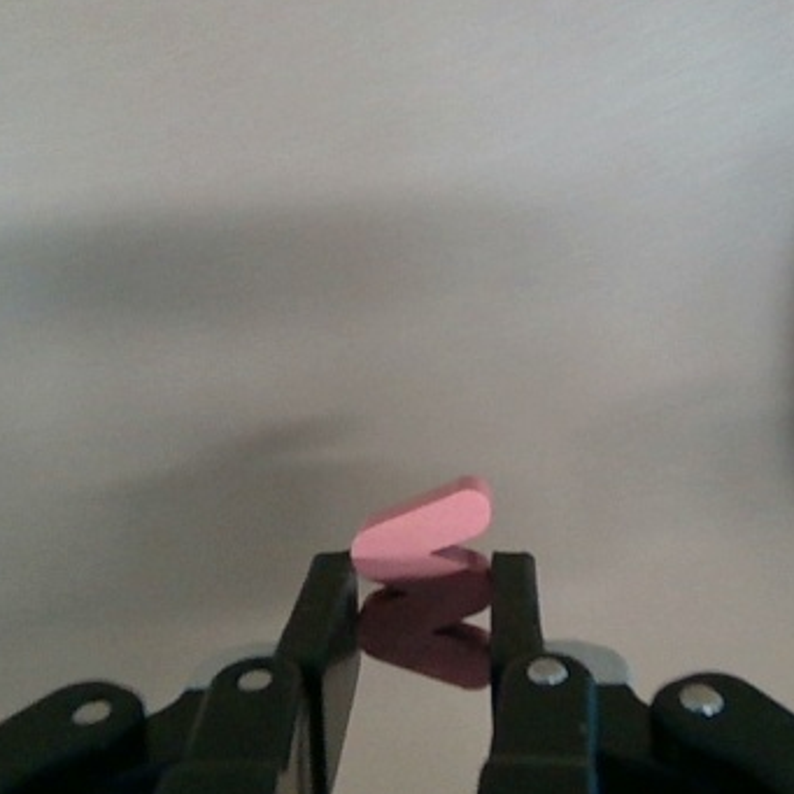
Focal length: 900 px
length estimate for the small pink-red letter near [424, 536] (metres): 0.030
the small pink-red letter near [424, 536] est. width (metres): 0.018
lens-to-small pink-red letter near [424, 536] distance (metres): 0.144
